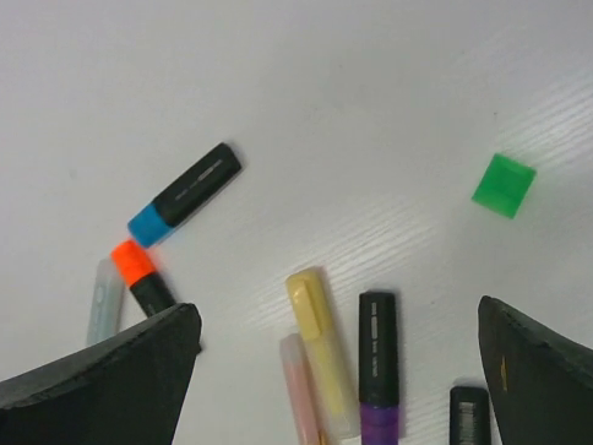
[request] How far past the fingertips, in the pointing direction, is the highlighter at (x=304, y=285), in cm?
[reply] 10.6 cm or so.
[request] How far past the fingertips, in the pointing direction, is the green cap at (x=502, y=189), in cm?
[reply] 11.9 cm or so.
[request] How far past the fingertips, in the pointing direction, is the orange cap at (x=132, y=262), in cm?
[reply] 15.0 cm or so.
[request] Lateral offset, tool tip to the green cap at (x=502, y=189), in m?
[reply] 0.090 m right or so.
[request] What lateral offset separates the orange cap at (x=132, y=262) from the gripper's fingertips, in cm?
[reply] Estimate: 16.5 cm left.
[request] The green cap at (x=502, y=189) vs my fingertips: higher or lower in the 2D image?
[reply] The green cap at (x=502, y=189) is higher in the 2D image.
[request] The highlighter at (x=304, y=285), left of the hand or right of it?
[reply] Pretty sure it's left.
